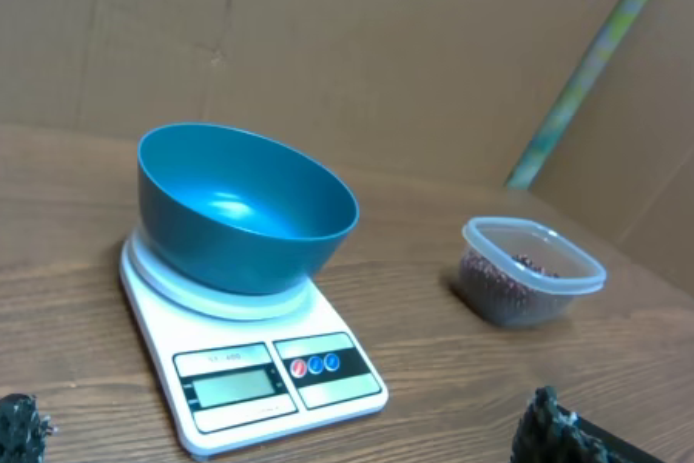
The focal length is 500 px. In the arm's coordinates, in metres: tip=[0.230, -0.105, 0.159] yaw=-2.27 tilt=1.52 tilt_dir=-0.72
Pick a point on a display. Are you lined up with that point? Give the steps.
Display: pixel (239, 386)
Going straight down, the gripper lands: below the picture
Error right in the picture ≈ 0.023 m
Error up in the picture ≈ 0.159 m
Picture right, in the arm's axes = (cos(yaw), sin(yaw)) = (cos(-2.27), sin(-2.27)) = (-0.644, -0.765)
Picture up, in the arm's axes = (-sin(yaw), cos(yaw)) = (0.765, -0.644)
Move = error right × picture right + error up × picture up = 0.023 × (-0.644, -0.765) + 0.159 × (0.765, -0.644) = (0.107, -0.120) m
Target = tip + move = (0.230, -0.105) + (0.107, -0.120) = (0.337, -0.225) m
Length of the move = √(0.107² + (-0.120)²) = 0.161 m
Lined up (within 0.02 m)? 0.161 ≥ 0.02, so no
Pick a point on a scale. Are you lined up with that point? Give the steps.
Scale: pixel (262, 363)
Going straight down, the gripper lands: below the picture
Error right in the picture ≈ 0.036 m
Error up in the picture ≈ 0.182 m
Picture right, in the arm's axes = (cos(yaw), sin(yaw)) = (cos(-2.27), sin(-2.27)) = (-0.644, -0.765)
Picture up, in the arm's axes = (-sin(yaw), cos(yaw)) = (0.765, -0.644)
Move = error right × picture right + error up × picture up = 0.036 × (-0.644, -0.765) + 0.182 × (0.765, -0.644) = (0.116, -0.145) m
Target = tip + move = (0.230, -0.105) + (0.116, -0.145) = (0.346, -0.250) m
Length of the move = √(0.116² + (-0.145)²) = 0.186 m
Lined up (within 0.02 m)? 0.186 ≥ 0.02, so no
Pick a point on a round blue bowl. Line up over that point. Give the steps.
Round blue bowl: pixel (249, 209)
Going straight down, the gripper lands: below the picture
Error right in the picture ≈ 0.007 m
Error up in the picture ≈ 0.339 m
Picture right, in the arm's axes = (cos(yaw), sin(yaw)) = (cos(-2.27), sin(-2.27)) = (-0.644, -0.765)
Picture up, in the arm's axes = (-sin(yaw), cos(yaw)) = (0.765, -0.644)
Move = error right × picture right + error up × picture up = 0.007 × (-0.644, -0.765) + 0.339 × (0.765, -0.644) = (0.255, -0.224) m
Target = tip + move = (0.230, -0.105) + (0.255, -0.224) = (0.485, -0.329) m
Length of the move = √(0.255² + (-0.224)²) = 0.339 m
Lined up before the move (within 0.02 m)? 0.339 ≥ 0.02, so no
